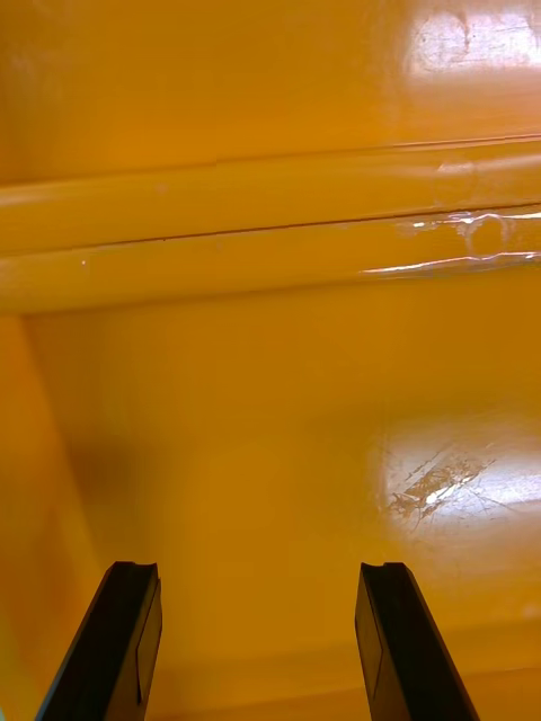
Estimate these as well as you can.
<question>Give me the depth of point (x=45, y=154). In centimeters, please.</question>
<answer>approximately 15.8 cm</answer>
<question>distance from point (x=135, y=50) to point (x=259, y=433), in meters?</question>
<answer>approximately 0.155 m</answer>
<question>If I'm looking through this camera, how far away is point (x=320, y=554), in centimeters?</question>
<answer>approximately 23.3 cm</answer>
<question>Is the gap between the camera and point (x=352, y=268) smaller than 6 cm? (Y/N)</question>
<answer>N</answer>
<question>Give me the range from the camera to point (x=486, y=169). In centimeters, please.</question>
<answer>approximately 11.0 cm</answer>
